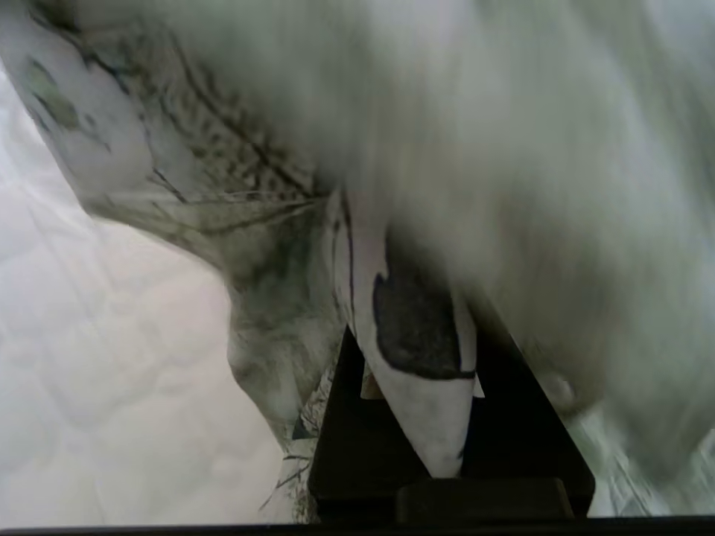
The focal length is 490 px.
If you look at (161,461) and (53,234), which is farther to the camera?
(53,234)

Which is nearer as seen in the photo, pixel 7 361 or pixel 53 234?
pixel 7 361

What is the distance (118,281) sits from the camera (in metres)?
0.33

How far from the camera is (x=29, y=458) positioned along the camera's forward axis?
10.20 inches

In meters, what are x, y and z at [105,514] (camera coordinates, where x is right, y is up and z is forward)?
(-0.134, -0.131, 0.252)

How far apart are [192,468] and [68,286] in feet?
0.48

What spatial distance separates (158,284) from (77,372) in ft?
0.25

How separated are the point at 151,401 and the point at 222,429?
0.148 ft

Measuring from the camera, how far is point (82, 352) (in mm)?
295

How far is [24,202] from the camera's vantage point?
335 millimetres

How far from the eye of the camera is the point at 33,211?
333 mm

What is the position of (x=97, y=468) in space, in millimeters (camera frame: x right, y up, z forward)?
(-143, -111, 262)

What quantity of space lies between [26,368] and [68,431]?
4.8 centimetres

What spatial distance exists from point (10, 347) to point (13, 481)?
0.256 feet

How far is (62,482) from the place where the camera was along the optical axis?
0.26m

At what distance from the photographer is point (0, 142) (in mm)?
356

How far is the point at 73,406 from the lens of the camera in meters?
0.28

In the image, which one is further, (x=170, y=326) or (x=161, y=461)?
(x=170, y=326)

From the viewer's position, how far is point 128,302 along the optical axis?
0.32m

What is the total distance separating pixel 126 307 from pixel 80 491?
11.3 centimetres

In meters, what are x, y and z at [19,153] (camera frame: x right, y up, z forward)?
(-0.248, 0.084, 0.354)
